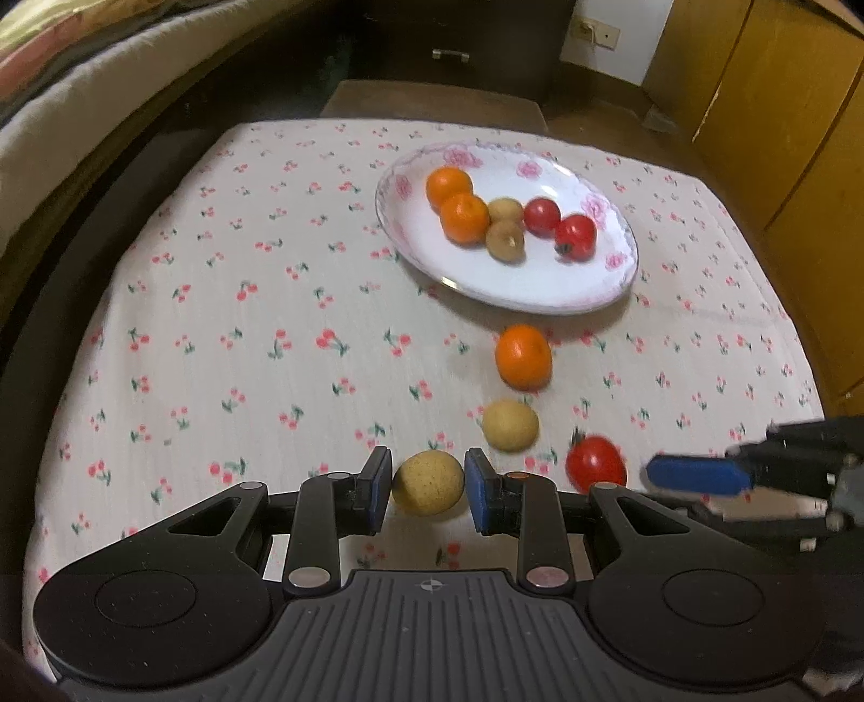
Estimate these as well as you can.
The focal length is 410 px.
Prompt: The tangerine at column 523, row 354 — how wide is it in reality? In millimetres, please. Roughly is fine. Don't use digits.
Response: Thirty-one millimetres

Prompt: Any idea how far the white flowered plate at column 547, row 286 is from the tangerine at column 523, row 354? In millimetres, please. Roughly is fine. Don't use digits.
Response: Seventy-four millimetres

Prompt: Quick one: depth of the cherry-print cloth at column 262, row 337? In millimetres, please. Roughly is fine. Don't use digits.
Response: Two hundred seventeen millimetres

